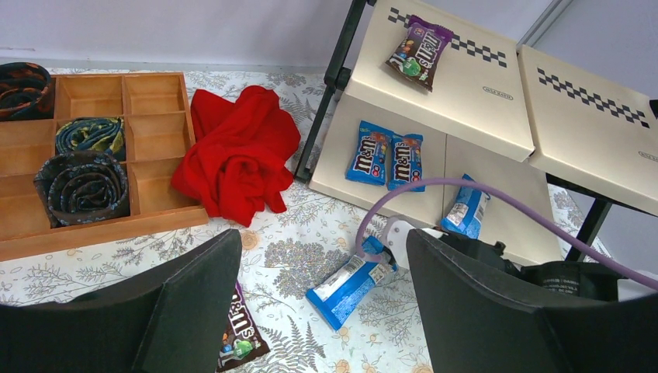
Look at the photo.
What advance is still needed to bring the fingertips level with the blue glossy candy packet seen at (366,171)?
The axial distance from the jaws to the blue glossy candy packet seen at (366,171) is 29.1 centimeters.
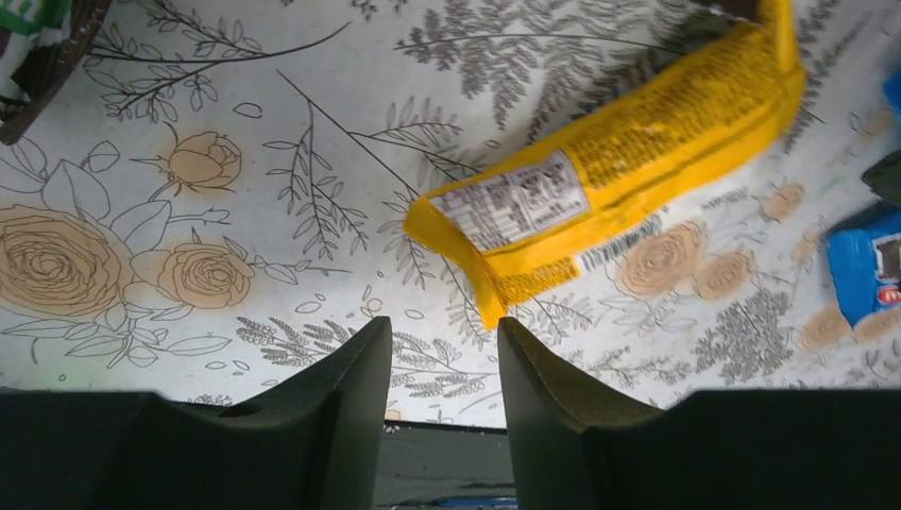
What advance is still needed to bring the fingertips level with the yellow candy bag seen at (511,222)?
The axial distance from the jaws to the yellow candy bag seen at (511,222) is 1.5 centimeters.
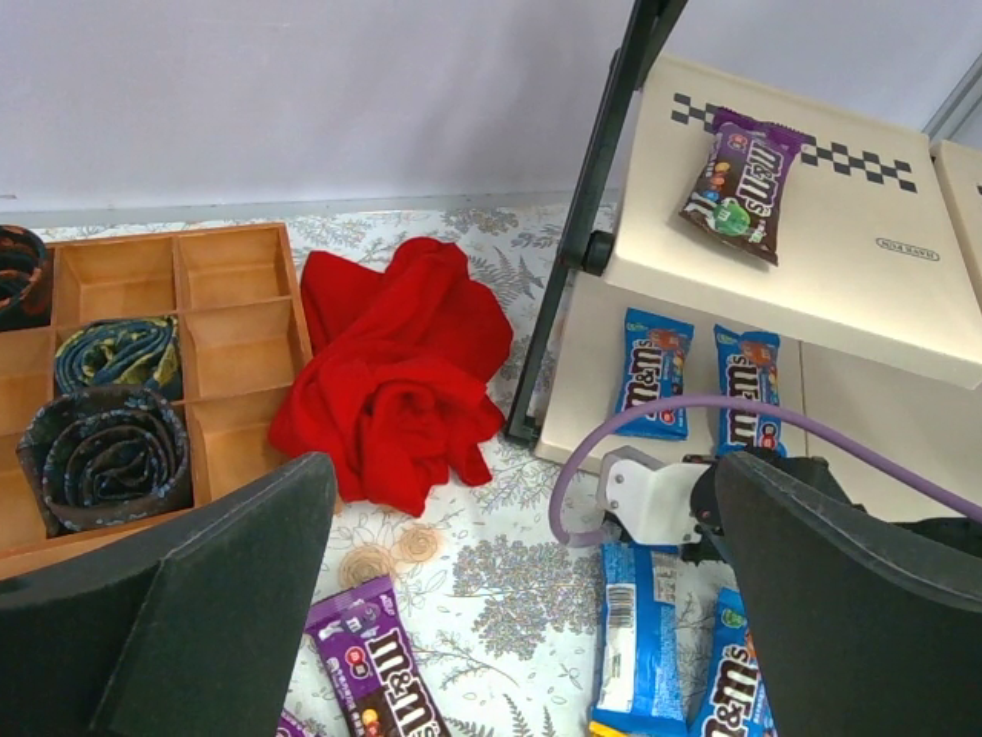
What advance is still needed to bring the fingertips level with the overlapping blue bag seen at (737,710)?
The axial distance from the jaws to the overlapping blue bag seen at (737,710) is 2.8 centimeters.
